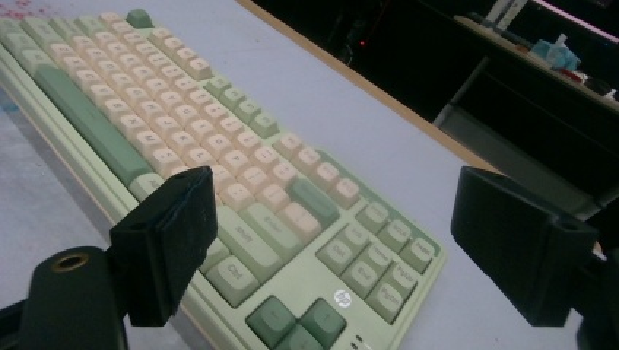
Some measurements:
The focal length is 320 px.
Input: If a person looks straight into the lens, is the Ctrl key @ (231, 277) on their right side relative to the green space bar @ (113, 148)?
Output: No.
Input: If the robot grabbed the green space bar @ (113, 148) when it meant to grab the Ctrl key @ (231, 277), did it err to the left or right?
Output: Left.
